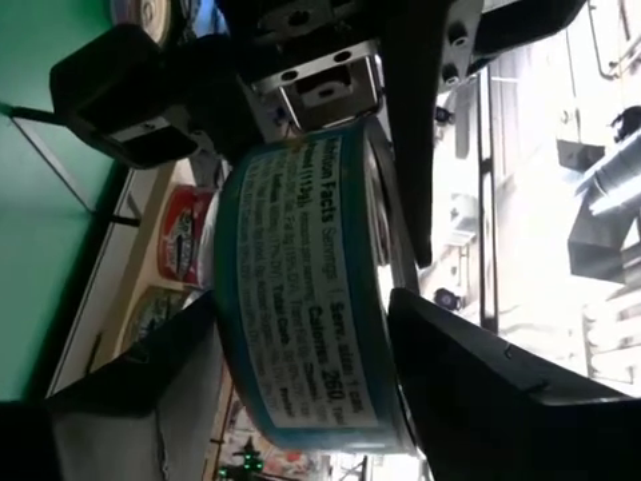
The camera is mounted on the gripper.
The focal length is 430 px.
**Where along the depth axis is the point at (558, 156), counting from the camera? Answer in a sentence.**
From where the picture was taken, the point at (558, 156) is about 283.9cm away.

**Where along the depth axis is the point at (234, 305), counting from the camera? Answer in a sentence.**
From where the picture was taken, the point at (234, 305) is about 8.3cm away.

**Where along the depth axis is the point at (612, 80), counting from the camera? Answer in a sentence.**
From where the picture was taken, the point at (612, 80) is about 310.5cm away.

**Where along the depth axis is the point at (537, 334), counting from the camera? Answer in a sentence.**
From where the picture was taken, the point at (537, 334) is about 297.5cm away.

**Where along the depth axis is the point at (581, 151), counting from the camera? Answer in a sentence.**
From where the picture was taken, the point at (581, 151) is about 286.4cm away.

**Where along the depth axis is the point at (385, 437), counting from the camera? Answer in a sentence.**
From where the picture was taken, the point at (385, 437) is about 8.9cm away.

